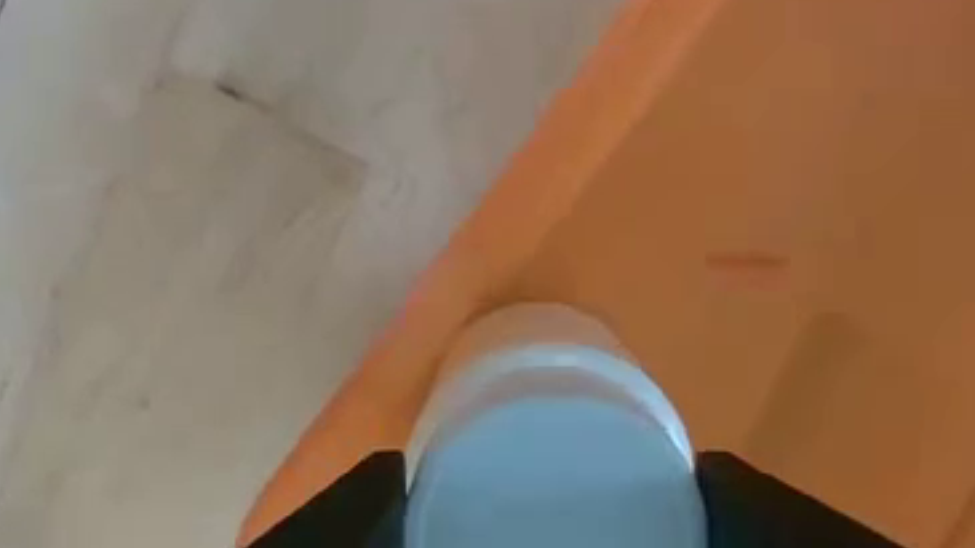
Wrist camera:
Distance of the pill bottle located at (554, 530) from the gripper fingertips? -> 0.7 centimetres from the fingertips.
